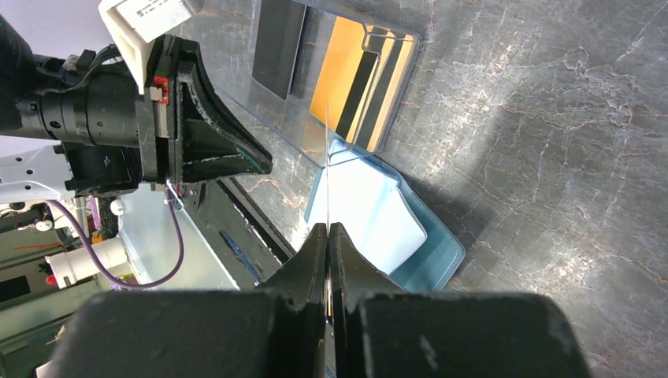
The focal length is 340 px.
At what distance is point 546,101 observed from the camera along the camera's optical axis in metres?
0.186

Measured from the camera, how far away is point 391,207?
25.0 cm

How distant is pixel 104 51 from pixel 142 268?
76.4 cm

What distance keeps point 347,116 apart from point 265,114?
0.132 meters

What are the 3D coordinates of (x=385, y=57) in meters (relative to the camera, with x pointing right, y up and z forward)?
(0.036, 0.090, 0.230)

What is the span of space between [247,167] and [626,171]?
0.262m

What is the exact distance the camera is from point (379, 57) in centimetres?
23.4

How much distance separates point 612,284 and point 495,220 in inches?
2.62

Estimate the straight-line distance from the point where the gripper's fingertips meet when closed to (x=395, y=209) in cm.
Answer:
10.8

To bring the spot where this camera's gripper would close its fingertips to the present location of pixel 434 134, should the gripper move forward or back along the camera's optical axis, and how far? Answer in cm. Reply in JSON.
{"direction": "forward", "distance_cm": 8.6}

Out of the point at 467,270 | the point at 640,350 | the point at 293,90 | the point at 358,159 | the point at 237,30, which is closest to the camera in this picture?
the point at 640,350

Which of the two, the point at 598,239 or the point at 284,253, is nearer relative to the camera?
the point at 598,239

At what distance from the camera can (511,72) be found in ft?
0.637

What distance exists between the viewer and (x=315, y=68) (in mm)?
301

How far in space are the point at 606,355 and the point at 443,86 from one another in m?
0.186

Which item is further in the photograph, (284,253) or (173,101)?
(284,253)

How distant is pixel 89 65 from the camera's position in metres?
0.226

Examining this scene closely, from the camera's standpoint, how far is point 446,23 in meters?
0.214

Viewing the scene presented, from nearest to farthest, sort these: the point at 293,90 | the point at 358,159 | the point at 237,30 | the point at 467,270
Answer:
the point at 467,270
the point at 358,159
the point at 293,90
the point at 237,30

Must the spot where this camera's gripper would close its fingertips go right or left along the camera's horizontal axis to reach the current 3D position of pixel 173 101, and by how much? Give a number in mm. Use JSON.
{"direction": "left", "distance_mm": 104}

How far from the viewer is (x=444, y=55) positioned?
8.61 inches

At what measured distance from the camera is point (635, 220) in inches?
6.70

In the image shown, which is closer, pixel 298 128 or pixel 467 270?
pixel 467 270

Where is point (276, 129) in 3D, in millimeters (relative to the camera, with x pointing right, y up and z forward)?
(-59, 64, 358)

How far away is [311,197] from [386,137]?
0.345 feet

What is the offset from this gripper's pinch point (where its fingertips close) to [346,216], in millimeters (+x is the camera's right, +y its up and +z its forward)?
(13, -5, 141)

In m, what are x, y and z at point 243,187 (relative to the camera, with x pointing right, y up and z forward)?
(-0.113, 0.004, 0.431)
